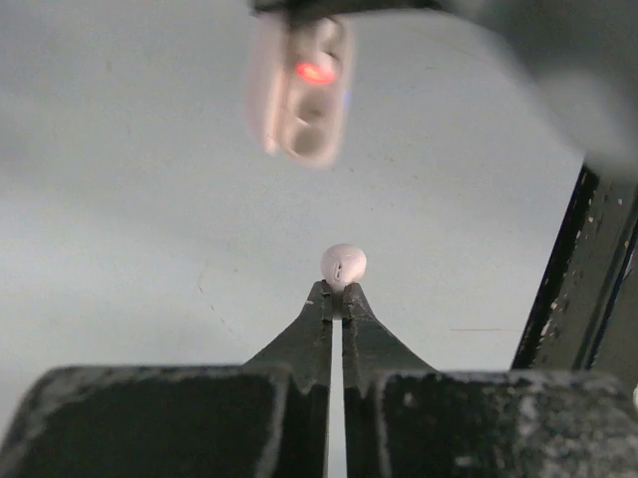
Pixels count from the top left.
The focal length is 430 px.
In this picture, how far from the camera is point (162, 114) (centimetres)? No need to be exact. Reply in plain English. Its depth is about 40 centimetres.
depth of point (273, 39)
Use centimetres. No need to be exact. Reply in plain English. The camera is 16 centimetres from point (273, 39).
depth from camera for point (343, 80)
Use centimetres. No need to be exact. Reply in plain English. It's about 18 centimetres away.
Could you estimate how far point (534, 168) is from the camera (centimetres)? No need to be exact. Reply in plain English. Roughly 42 centimetres from the viewpoint.
